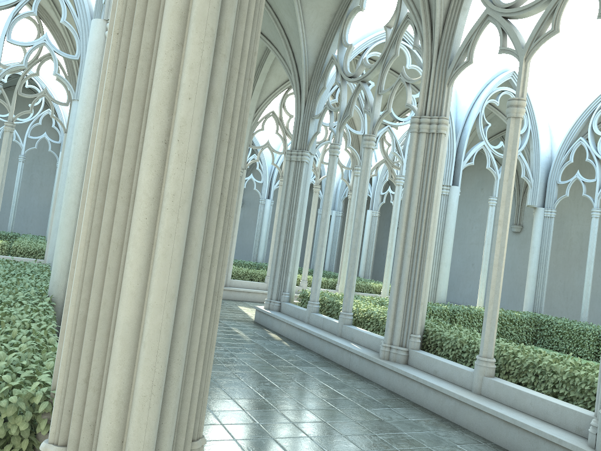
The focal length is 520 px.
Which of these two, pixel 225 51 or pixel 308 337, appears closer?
pixel 225 51

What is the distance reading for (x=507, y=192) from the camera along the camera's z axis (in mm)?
6491

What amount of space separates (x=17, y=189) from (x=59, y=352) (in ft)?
69.4

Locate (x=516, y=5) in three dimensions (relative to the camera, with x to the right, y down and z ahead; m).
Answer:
(2.88, -2.93, 6.95)

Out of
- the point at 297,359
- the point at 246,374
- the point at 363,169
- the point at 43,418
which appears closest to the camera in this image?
the point at 43,418

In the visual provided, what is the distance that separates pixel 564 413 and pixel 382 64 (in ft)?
21.6

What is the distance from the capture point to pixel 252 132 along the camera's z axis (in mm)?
16604

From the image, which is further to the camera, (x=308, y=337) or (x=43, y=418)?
(x=308, y=337)

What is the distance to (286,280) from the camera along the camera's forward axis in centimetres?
1181

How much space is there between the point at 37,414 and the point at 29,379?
0.42 metres

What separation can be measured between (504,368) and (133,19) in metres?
6.01

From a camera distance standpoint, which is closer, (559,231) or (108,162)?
(108,162)

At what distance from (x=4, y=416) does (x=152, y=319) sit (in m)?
1.02

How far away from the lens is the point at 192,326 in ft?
8.03

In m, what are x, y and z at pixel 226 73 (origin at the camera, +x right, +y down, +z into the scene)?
(-0.35, -0.72, 2.47)

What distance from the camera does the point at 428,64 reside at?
8037 millimetres

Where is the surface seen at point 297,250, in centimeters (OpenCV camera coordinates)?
(-8, 58, 1211)

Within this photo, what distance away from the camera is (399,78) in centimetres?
907

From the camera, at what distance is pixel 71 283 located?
8.90 feet

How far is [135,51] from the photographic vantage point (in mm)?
2369

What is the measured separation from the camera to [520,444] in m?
5.41

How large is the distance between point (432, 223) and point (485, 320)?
180 cm

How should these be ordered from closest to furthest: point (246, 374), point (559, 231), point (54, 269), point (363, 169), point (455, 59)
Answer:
point (54, 269), point (246, 374), point (455, 59), point (363, 169), point (559, 231)
